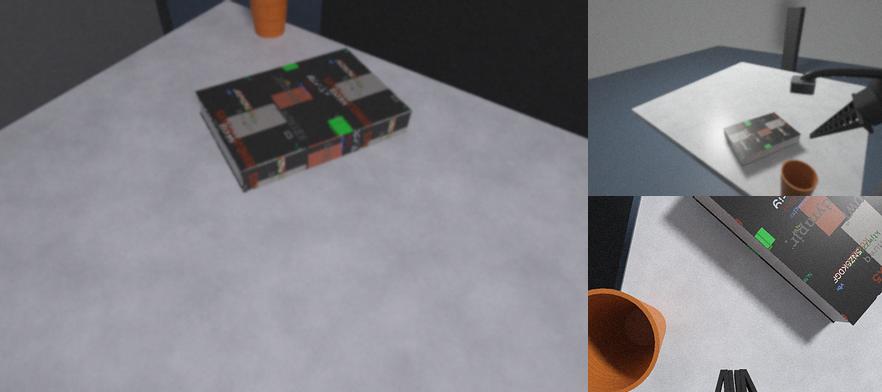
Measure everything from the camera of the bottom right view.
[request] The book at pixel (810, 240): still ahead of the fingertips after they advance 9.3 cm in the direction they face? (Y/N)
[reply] Y
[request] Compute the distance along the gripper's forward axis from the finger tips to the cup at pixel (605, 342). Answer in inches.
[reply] Approximately 2.9 in
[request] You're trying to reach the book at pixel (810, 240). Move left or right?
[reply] Right
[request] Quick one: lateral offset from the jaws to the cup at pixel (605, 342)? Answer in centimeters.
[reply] Left: 10.3 cm
